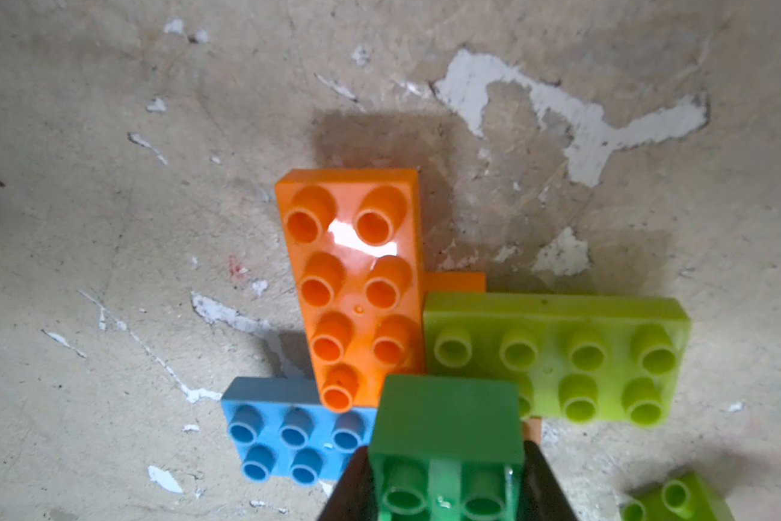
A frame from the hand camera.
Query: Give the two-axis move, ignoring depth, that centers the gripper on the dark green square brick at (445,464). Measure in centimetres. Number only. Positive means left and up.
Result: [-0.1, 1.2]
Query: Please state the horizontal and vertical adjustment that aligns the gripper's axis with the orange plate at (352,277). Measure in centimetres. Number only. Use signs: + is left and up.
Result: [2.2, 3.6]
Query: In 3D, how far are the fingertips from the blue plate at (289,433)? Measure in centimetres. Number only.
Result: 5.3
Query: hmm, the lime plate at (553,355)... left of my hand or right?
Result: right
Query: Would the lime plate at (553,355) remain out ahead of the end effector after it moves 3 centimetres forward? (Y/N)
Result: N.
